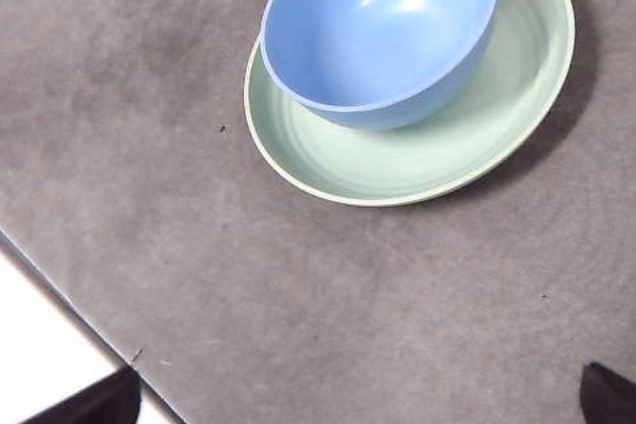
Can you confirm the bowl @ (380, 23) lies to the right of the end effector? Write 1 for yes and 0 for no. 1
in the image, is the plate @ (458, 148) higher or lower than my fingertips The plate @ (458, 148) is higher in the image.
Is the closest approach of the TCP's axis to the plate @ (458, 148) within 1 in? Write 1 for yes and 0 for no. 0
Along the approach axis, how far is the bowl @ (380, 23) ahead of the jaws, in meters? 0.303 m from the fingertips.
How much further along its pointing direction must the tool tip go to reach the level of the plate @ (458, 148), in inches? 9.2 in or so.
